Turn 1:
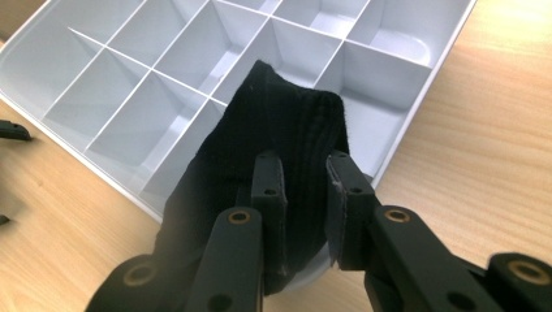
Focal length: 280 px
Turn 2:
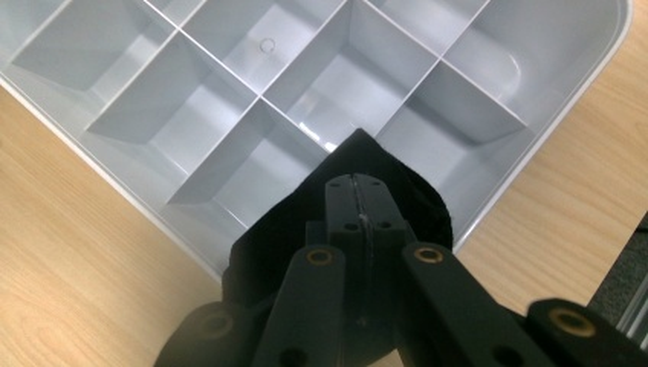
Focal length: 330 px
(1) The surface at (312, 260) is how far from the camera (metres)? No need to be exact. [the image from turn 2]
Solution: 0.07
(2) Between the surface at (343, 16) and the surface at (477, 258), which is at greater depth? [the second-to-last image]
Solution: surface at (343, 16)
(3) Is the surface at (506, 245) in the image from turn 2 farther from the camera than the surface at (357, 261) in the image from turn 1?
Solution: Yep.
